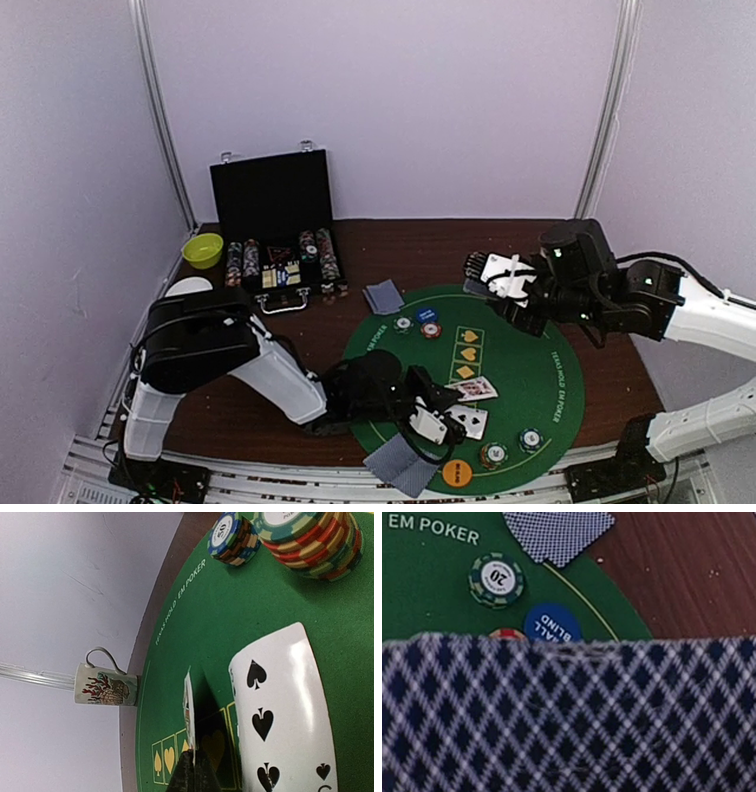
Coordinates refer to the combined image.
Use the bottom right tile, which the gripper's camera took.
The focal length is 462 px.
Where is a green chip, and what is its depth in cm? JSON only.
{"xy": [496, 580], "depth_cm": 32.4}
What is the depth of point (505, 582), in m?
0.327
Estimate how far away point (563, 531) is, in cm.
38.3
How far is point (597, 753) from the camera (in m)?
0.052
